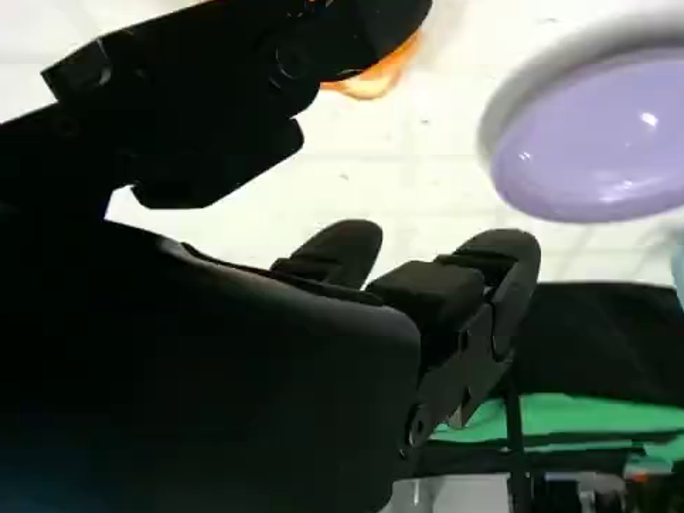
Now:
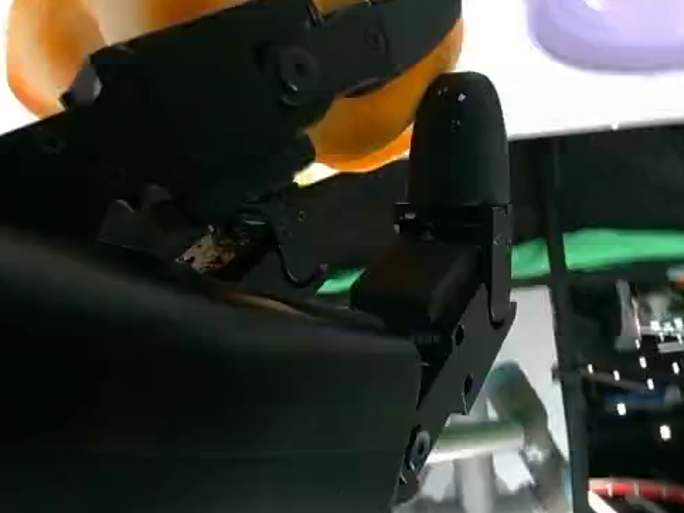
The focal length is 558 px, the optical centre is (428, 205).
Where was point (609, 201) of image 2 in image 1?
[562, 367]
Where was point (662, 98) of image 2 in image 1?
[593, 259]
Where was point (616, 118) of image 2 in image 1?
[561, 275]
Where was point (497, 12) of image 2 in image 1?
[472, 171]
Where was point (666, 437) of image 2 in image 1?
out of view
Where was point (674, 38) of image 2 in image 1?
[589, 199]
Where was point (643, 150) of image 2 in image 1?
[591, 324]
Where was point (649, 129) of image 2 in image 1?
[595, 306]
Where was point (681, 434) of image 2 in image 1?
out of view
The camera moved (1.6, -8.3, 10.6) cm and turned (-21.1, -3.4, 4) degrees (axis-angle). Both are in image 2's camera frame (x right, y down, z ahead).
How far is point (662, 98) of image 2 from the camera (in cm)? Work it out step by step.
Same point in image 1: (593, 259)
Lens distortion: small
Without the rotation = (593, 259) rotated by (21.1, 3.4, -4) degrees = (633, 35)
Parallax in y = 35 − 98 = -63 px
Pixels from centre = 35 − 205 = -170 px
Depth = (focal length × move down − pixels from centre × move ahead) ÷ parallax = (558 × (-8.3) − (-170) × 10.6) ÷ (-63) = (-4631.4 − (-1802)) ÷ (-63) = -2829.4 ÷ (-63) = 44.9 cm
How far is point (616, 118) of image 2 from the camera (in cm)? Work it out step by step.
Same point in image 1: (561, 275)
Lens distortion: small
Without the rotation = (561, 275) rotated by (21.1, 3.4, -4) degrees = (598, 55)
Parallax in y = 55 − 118 = -63 px
Pixels from centre = 55 − 205 = -150 px
Depth = (focal length × move down − pixels from centre × move ahead) ÷ parallax = (558 × (-8.3) − (-150) × 10.6) ÷ (-63) = (-4631.4 − (-1590)) ÷ (-63) = -3041.4 ÷ (-63) = 48.3 cm
